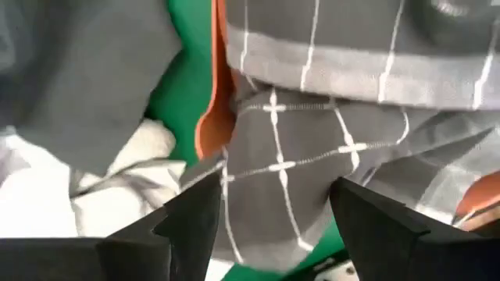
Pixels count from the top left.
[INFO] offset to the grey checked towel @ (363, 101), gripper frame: right: 1.6 in / up: 1.3 in / forward: 0.7 in
